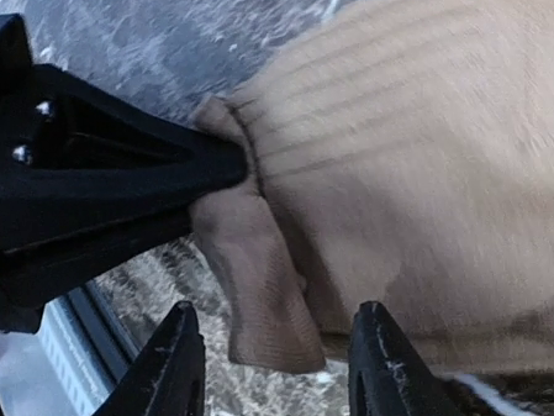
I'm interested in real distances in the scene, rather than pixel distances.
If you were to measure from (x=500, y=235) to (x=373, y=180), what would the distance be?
1.12 inches

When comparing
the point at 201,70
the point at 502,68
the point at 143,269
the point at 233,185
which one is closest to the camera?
the point at 502,68

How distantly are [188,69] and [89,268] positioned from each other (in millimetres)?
84

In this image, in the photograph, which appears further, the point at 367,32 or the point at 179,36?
the point at 179,36

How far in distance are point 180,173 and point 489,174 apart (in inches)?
3.09

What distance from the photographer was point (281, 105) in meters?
0.10

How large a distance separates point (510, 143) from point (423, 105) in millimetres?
19

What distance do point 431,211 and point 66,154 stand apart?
0.11 m

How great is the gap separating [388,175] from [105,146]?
90 millimetres

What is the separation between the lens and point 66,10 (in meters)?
0.24

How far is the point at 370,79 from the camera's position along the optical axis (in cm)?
8.4

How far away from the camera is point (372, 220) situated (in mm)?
88

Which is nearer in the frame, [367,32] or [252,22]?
[367,32]

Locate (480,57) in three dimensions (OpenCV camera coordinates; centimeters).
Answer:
(3.8, -2.7, 6.9)

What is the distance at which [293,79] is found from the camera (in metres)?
0.10

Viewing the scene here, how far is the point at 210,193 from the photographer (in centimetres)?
11.6

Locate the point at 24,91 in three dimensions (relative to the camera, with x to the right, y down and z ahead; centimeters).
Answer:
(-8.0, -3.5, 11.3)

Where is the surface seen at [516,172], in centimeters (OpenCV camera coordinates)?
(4.2, -0.6, 6.6)

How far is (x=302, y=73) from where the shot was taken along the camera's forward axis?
97mm

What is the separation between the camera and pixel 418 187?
3.15 inches

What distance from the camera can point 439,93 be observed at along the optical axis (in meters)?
0.07

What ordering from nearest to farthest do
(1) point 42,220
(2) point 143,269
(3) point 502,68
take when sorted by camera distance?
(3) point 502,68 → (1) point 42,220 → (2) point 143,269

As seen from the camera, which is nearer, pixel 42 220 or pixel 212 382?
pixel 42 220
